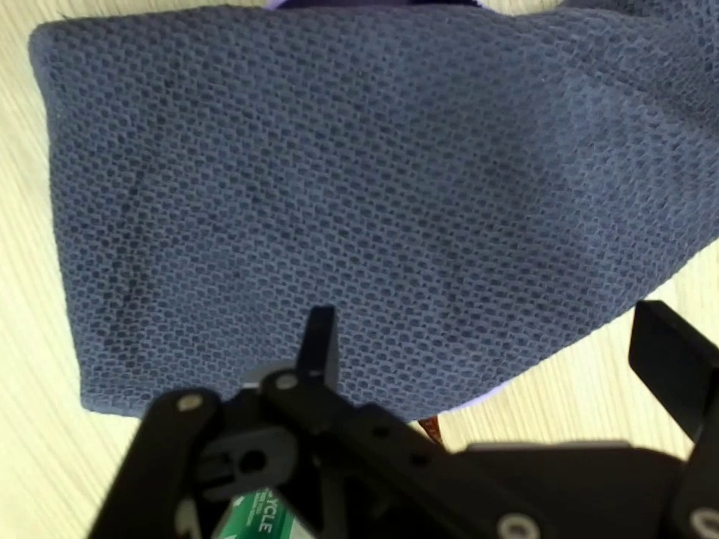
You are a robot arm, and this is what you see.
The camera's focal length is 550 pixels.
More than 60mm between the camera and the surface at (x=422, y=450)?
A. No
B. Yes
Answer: B
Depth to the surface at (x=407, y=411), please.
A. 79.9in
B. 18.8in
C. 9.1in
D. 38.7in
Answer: C
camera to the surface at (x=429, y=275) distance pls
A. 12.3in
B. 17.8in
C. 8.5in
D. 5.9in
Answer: C
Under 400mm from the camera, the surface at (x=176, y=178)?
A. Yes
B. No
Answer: A
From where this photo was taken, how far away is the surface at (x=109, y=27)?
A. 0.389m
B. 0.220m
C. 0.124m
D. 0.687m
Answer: B
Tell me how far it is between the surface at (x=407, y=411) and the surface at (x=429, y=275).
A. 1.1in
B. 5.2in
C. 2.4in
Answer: C
